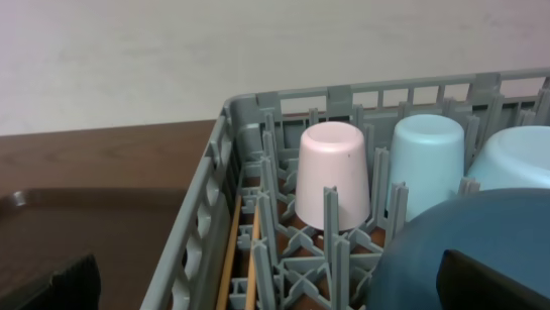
I need to know: is pixel 313,109 over 0.9 metres from the camera? True or false? false
Give me the direct distance from pixel 325,222 to pixel 394,53. Measure in meters. Digits only. 0.398
Let me know the depth of pixel 325,222. Measure in meters. Digits only. 0.275
